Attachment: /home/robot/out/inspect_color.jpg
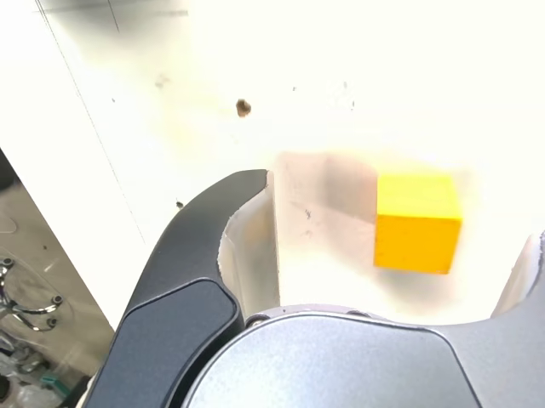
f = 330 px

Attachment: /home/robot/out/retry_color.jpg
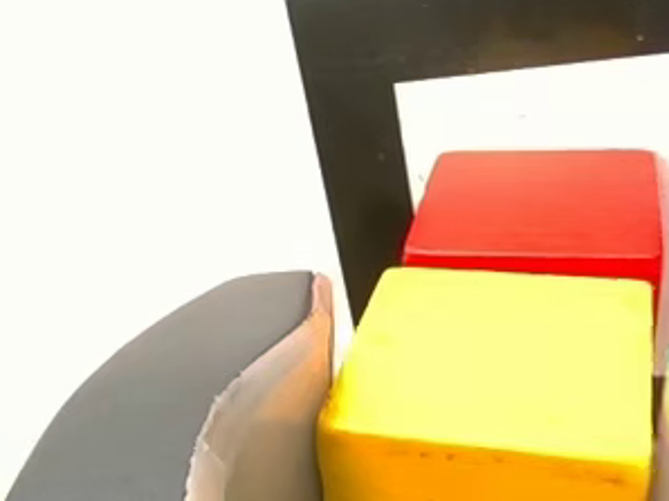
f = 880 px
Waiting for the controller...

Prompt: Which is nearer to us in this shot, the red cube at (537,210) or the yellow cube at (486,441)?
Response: The yellow cube.

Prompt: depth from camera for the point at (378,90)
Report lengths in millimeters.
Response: ~174 mm.

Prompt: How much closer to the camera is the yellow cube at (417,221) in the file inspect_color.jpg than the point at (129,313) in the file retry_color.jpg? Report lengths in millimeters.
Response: 49 mm.

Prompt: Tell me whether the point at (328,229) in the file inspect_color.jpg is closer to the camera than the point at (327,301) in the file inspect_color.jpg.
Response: Yes.

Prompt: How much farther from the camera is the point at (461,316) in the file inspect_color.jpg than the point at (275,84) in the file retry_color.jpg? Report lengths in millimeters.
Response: 71 mm.

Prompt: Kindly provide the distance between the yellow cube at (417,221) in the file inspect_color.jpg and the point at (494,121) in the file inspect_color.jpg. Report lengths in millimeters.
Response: ~65 mm.

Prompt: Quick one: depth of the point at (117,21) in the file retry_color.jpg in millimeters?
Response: ~180 mm.

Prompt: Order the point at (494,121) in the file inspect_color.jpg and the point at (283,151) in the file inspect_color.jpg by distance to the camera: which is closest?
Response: The point at (494,121) in the file inspect_color.jpg.

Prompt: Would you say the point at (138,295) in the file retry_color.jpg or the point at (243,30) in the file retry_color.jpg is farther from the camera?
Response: The point at (138,295) in the file retry_color.jpg.

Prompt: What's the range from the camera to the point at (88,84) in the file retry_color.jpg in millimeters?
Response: ~188 mm.

